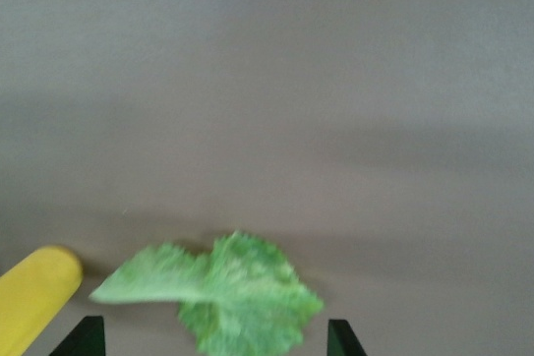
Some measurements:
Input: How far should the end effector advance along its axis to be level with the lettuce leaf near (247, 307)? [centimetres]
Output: about 13.2 cm
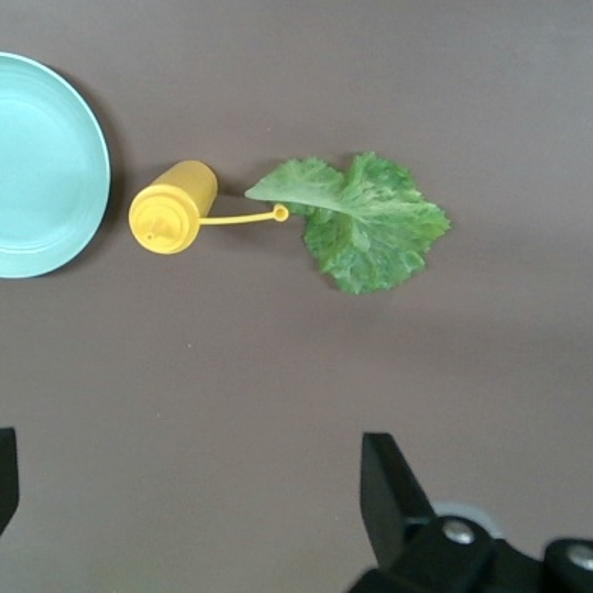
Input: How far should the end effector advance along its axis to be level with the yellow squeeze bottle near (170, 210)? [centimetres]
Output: about 22.1 cm
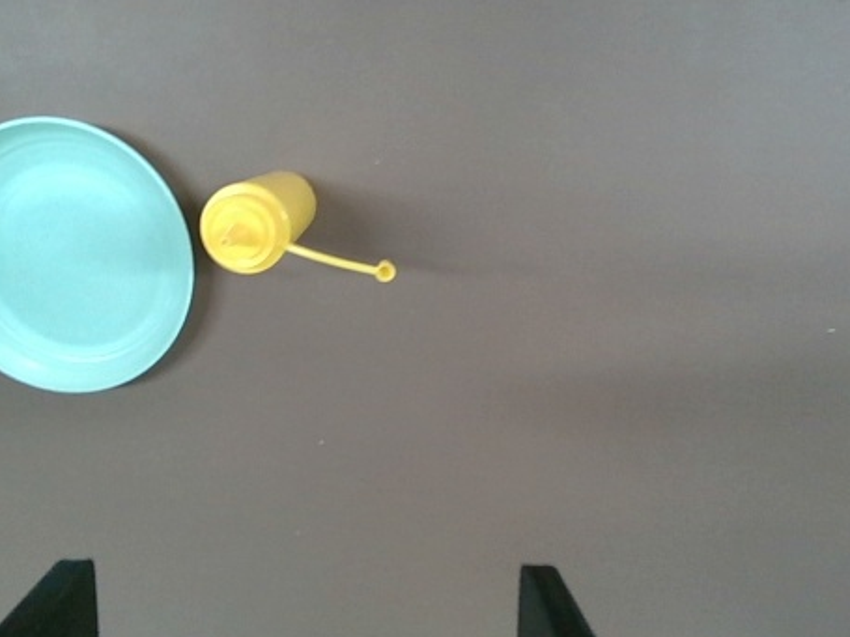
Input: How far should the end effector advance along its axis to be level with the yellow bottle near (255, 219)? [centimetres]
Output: about 21.6 cm
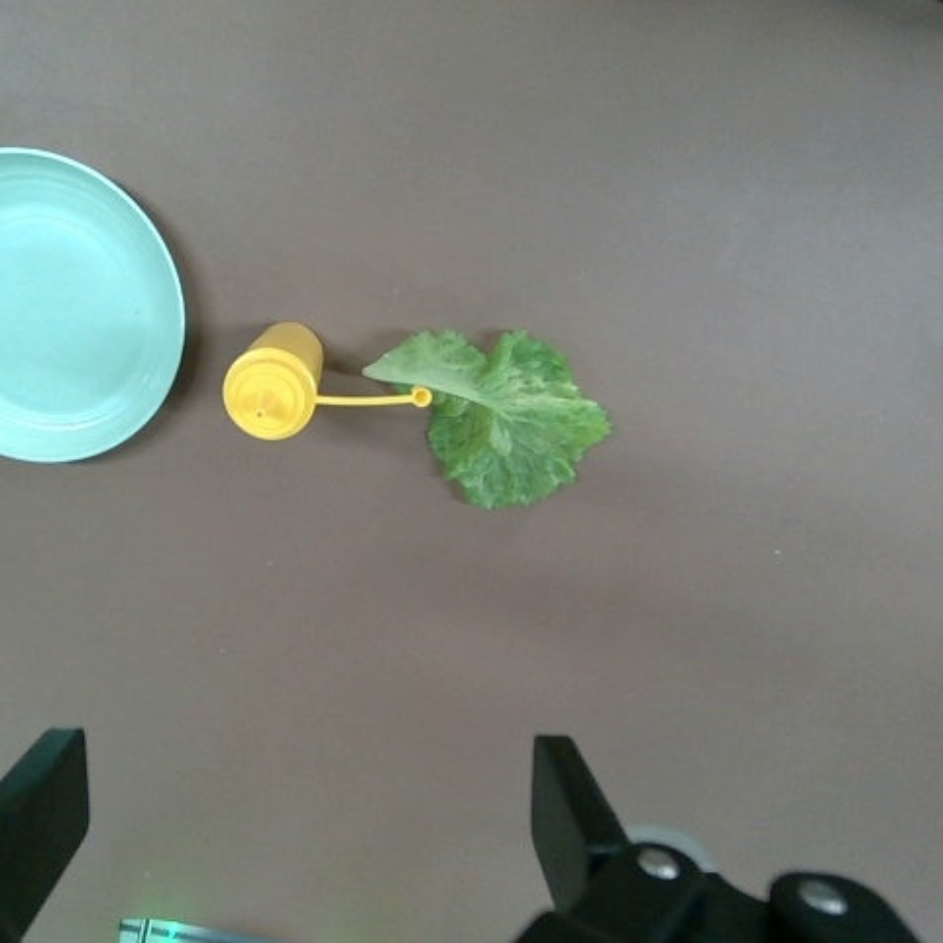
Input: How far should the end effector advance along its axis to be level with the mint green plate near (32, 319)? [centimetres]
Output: about 36.2 cm
